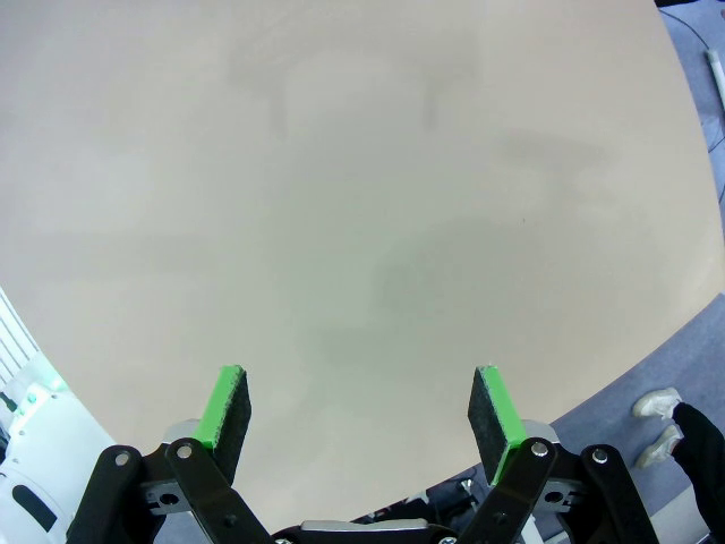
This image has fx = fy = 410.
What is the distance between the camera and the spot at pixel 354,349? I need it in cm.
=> 29.4 cm
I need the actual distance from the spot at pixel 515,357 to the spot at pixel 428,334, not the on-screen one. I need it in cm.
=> 7.9 cm
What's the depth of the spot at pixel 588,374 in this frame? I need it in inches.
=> 12.8 in
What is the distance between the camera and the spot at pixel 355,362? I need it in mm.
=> 297 mm
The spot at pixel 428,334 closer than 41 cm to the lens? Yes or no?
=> Yes
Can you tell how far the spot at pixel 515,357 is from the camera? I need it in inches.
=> 12.2 in
